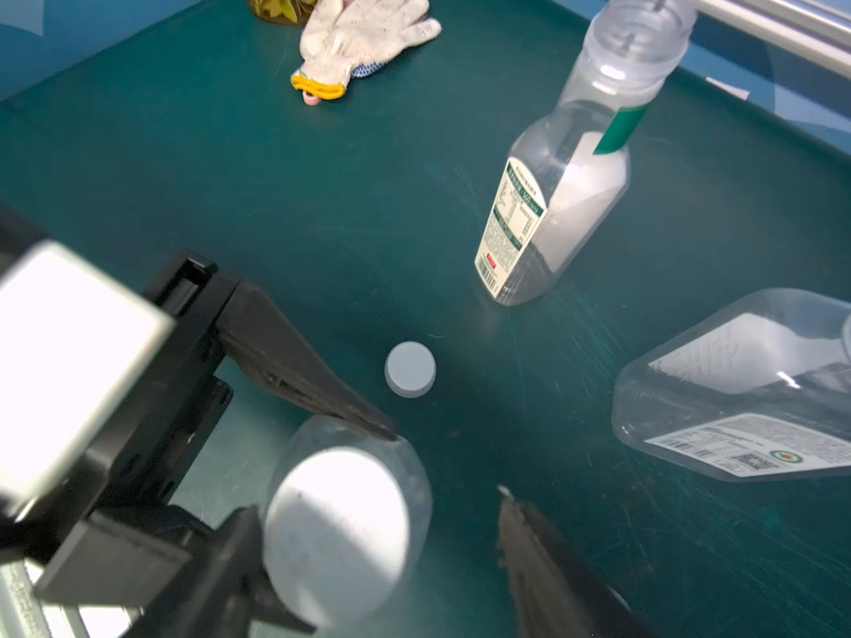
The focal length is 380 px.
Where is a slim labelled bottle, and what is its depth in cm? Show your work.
Pixel: (562, 186)
Endpoints: (542, 118), (628, 172)
Size in pixels = √((628 − 542)² + (172 − 118)²) = 102 px
Real size ≈ 5.9 cm
Distance from the camera = focal length × real size ÷ size in pixels = 380 × 5.9 ÷ 102 = 22.0 cm
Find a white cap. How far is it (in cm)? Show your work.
Pixel: (409, 363)
Endpoints: (410, 341), (410, 397)
Size in pixels = 397 − 341 = 56 px
Real size ≈ 4.2 cm
Distance from the camera = focal length × real size ÷ size in pixels = 380 × 4.2 ÷ 56 = 28.5 cm
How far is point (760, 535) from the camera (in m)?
0.259
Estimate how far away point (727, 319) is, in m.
0.202
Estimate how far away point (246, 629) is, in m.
0.088
